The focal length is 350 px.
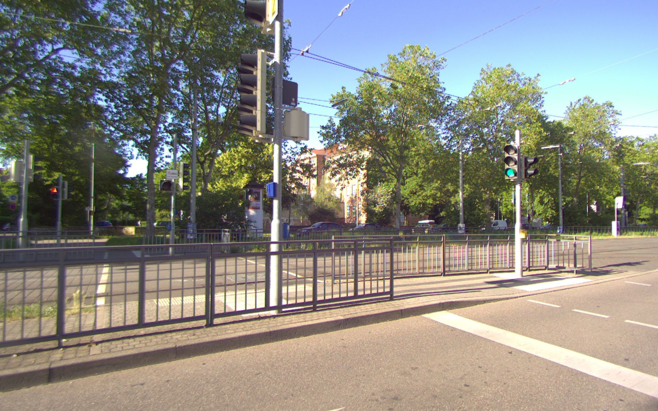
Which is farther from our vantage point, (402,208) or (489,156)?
(402,208)

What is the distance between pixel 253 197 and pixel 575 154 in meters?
47.0

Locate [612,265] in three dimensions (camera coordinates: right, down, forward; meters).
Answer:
(8.09, 1.65, 10.06)

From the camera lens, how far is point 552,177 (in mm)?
45704

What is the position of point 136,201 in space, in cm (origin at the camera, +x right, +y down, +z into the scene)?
(-2118, -38, 3912)

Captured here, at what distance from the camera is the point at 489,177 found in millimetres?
41246

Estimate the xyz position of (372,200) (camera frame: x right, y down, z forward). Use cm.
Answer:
(663, -77, 5419)

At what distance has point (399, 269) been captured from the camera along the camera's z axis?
8.72 metres

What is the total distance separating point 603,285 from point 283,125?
7339mm

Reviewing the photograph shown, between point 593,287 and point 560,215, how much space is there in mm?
46741

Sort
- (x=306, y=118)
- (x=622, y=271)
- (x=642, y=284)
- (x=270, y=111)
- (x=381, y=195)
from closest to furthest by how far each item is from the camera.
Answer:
(x=270, y=111), (x=306, y=118), (x=642, y=284), (x=622, y=271), (x=381, y=195)

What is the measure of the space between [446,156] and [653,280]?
106ft

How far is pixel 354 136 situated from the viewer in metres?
34.2

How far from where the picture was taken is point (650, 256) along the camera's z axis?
12543mm

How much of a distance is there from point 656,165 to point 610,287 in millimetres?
71368

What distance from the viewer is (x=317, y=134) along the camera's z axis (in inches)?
1347

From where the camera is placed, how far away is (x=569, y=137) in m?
43.3

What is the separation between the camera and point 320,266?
31.3 feet

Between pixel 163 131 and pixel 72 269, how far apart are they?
17.3m

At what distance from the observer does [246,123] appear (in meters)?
4.85

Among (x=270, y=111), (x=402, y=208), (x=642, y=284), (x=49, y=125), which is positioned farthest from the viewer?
(x=402, y=208)

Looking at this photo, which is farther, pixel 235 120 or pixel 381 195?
pixel 381 195

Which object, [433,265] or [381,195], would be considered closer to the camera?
[433,265]
